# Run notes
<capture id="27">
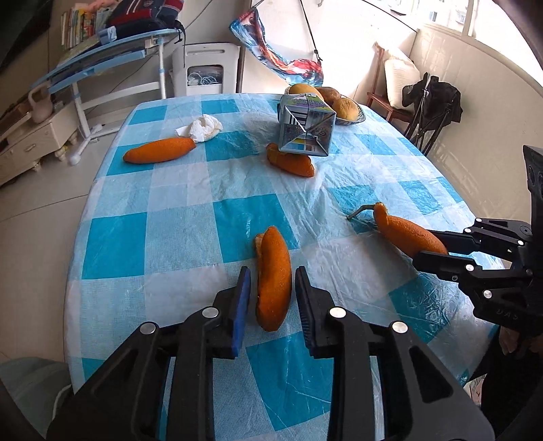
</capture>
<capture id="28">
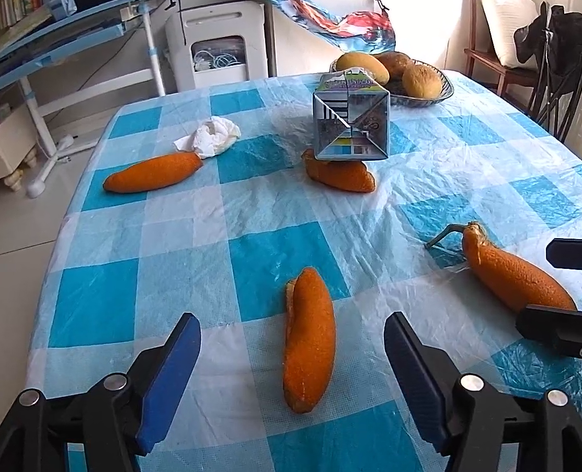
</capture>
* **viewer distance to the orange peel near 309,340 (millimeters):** 122
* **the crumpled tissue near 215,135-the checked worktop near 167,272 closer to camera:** checked worktop
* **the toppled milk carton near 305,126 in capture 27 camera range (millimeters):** 159
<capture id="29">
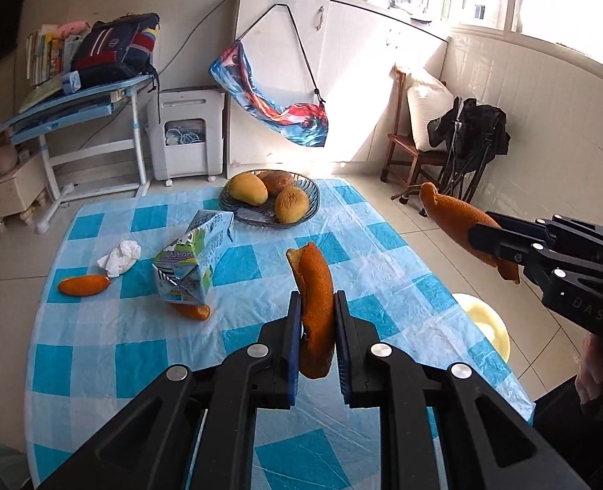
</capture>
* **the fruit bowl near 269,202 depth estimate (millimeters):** 394
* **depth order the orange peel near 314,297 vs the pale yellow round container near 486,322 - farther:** pale yellow round container
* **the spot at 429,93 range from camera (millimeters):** 1057
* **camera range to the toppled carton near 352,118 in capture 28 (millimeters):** 174
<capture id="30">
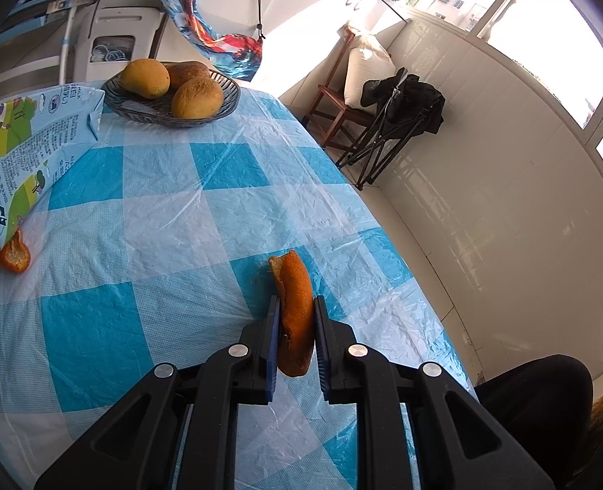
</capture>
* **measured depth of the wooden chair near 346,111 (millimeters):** 1030
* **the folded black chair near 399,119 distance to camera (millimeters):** 896
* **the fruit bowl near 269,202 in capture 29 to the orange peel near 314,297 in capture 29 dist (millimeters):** 299
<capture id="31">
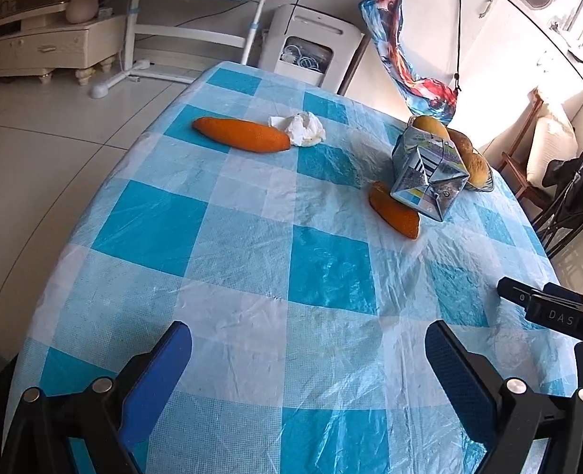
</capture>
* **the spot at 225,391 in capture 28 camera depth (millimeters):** 123
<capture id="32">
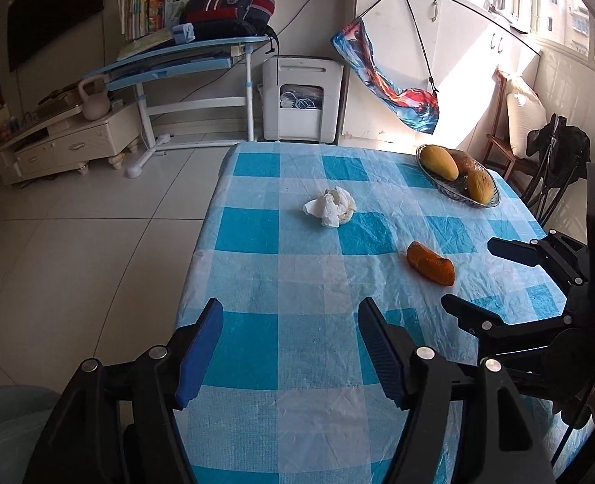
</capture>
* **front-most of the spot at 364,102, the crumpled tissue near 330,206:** crumpled tissue near 330,206
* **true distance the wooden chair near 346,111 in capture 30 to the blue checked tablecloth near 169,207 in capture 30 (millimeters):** 1128
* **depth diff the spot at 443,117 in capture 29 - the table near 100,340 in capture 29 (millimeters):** 729
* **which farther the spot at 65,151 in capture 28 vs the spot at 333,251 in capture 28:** spot at 65,151 in capture 28
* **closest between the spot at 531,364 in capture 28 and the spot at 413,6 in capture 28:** spot at 531,364 in capture 28
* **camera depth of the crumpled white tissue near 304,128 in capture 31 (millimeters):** 249
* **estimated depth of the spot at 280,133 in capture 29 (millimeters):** 1205
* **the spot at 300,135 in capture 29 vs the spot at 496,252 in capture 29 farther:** spot at 300,135 in capture 29
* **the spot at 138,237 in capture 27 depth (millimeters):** 132
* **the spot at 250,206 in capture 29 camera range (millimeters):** 383
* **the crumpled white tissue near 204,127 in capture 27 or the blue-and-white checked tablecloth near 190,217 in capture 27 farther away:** crumpled white tissue
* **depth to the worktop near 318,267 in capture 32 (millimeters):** 207
